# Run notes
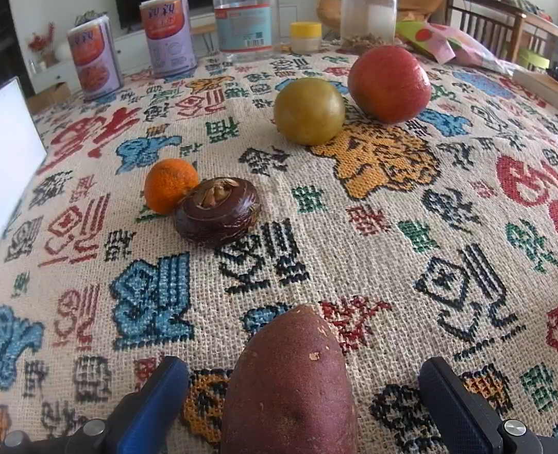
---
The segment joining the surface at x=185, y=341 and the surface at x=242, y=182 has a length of 8 cm.
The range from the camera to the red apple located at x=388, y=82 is 21 cm.
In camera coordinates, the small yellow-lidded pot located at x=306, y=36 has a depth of 40 cm.
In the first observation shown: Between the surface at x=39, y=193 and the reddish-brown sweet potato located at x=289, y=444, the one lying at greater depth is the surface at x=39, y=193.
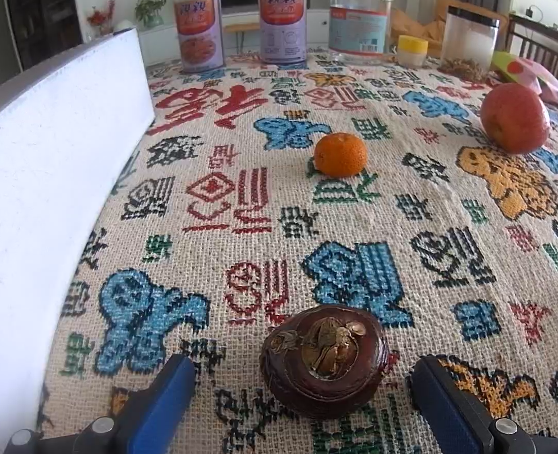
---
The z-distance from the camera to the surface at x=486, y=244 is 15 cm.
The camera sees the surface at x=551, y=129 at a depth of 29 cm.
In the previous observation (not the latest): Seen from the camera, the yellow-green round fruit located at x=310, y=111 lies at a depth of 20 cm.
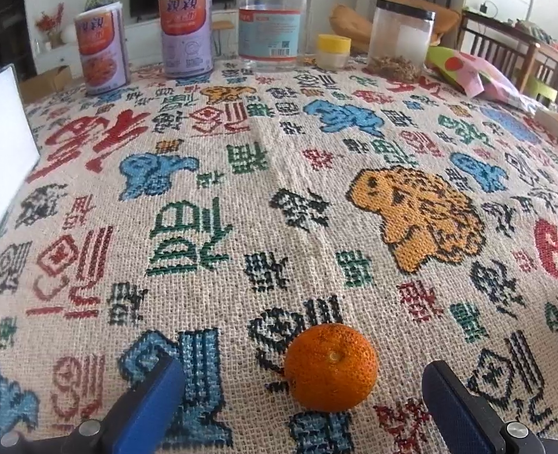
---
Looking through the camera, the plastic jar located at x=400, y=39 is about 36 cm away.
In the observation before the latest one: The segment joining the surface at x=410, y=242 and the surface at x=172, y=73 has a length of 43 cm.
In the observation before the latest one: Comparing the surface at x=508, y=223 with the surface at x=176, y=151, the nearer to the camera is the surface at x=508, y=223.
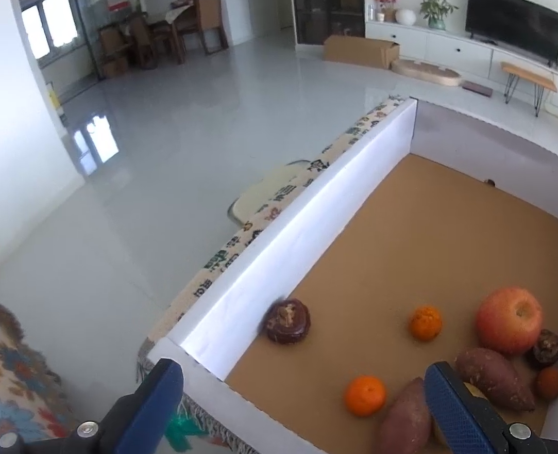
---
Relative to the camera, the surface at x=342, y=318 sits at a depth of 29 cm.
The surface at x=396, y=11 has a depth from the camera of 232 cm.
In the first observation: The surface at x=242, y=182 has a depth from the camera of 16 cm.
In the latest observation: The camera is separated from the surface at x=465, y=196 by 40 cm.
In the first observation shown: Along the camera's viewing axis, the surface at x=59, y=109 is 41 cm out.
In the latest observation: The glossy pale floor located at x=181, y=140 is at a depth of 187 cm.
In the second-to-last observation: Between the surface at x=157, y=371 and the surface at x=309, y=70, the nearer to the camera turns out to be the surface at x=157, y=371.
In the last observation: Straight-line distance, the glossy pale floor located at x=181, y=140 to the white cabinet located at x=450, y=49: 229 cm.
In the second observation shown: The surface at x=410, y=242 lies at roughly 16 cm from the camera.
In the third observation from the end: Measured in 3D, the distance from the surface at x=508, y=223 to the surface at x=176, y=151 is 24 cm.
